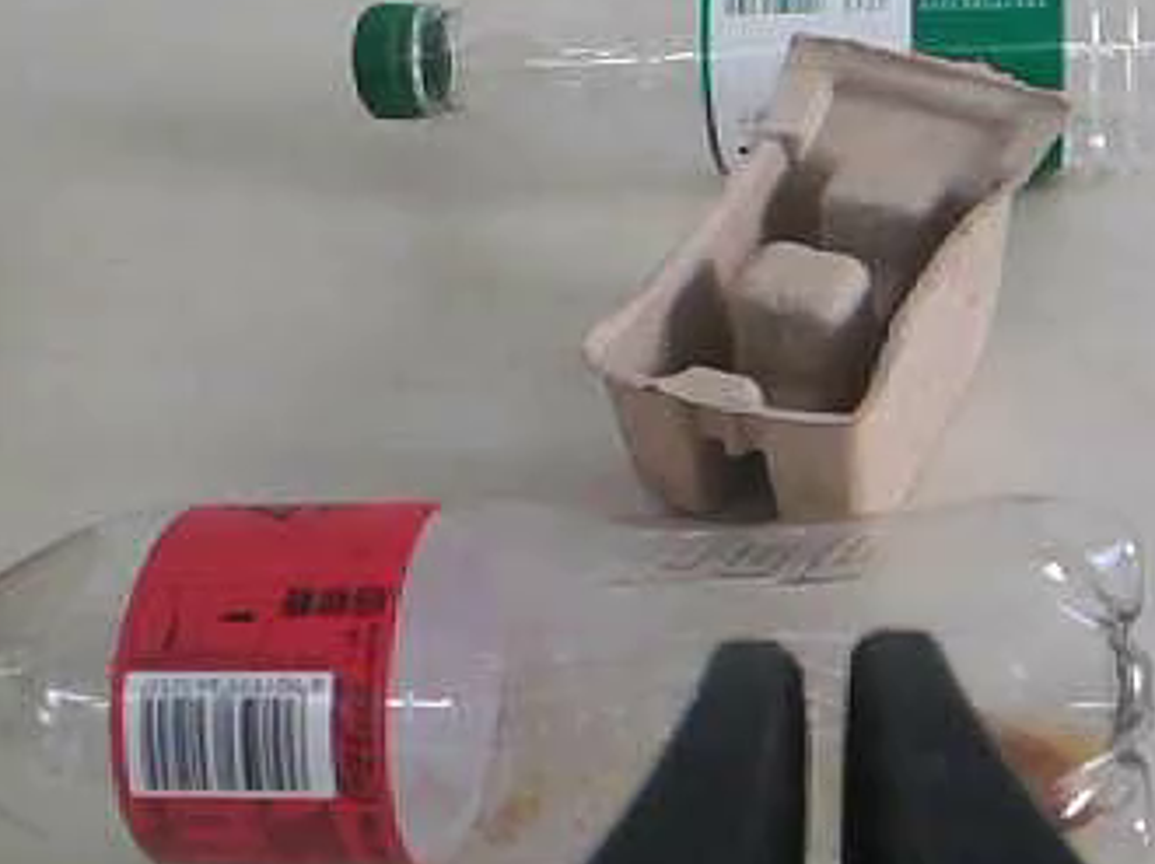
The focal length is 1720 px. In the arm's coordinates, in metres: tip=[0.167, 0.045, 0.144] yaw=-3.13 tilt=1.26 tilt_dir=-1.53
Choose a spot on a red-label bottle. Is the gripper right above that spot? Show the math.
Red-label bottle: pixel (278, 687)
Spot straight below the gripper: below the image
Offset right in the image ≈ -0.094 m
Offset up in the image ≈ 0.102 m
Image right, in the arm's axes = (cos(yaw), sin(yaw)) = (cos(-3.13), sin(-3.13)) = (-1.000, -0.012)
Image up, in the arm's axes = (-sin(yaw), cos(yaw)) = (0.012, -1.000)
Move = offset right · image right + offset up · image up = -0.094 · (-1.000, -0.012) + 0.102 · (0.012, -1.000) = (0.095, -0.101) m
Goal = tip + move = (0.167, 0.045) + (0.095, -0.101) = (0.262, -0.056) m
Length of the move = √(0.095² + (-0.101)²) = 0.139 m
Lined up (within 0.02 m)? 0.139 ≥ 0.02, so no
